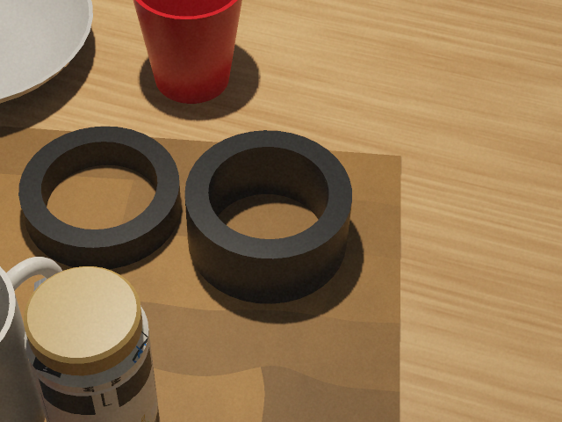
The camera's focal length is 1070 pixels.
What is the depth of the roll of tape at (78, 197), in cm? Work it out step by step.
Actual span ≈ 10.4 cm
Opposite edges: (19, 197), (180, 197)
Span in the image = 180 − 19 = 161 px
Depth = focal length × actual span ÷ span in the image = 1070 × 10.4 ÷ 161 = 69.1 cm
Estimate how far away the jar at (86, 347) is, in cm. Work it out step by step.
Actual span ≈ 6.0 cm
Opposite edges: (27, 355), (149, 340)
Span in the image = √((149 − 27)² + (355 − 340)²) = 123 px
Depth = focal length × actual span ÷ span in the image = 1070 × 6.0 ÷ 123 = 52.2 cm
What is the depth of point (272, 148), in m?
0.696
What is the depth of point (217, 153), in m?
0.690
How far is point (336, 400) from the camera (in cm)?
63.3
